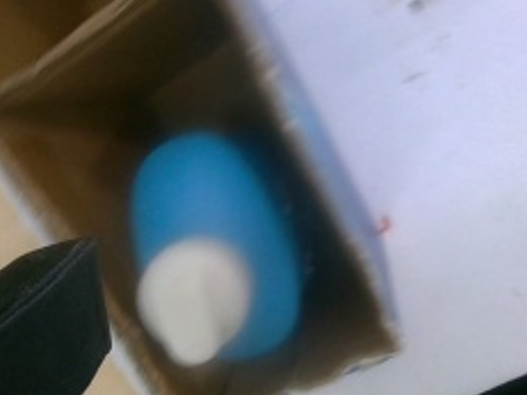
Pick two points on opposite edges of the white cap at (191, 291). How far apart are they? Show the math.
Actual size ~ 3.2 cm
Opposite edges: (156, 256), (233, 334)
Size in the image = sqrt((233 - 156)**2 + (334 - 256)**2) = 110 px
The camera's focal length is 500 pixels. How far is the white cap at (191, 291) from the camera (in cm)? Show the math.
Depth = focal length * actual size / size in the image = 500 * 3.2 / 110 = 14.5 cm
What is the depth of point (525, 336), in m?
0.345
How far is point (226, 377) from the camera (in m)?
0.216
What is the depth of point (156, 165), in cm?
18.1
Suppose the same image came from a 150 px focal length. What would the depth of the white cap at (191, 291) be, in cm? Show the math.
Depth = focal length * actual size / size in the image = 150 * 3.2 / 110 = 4.4 cm
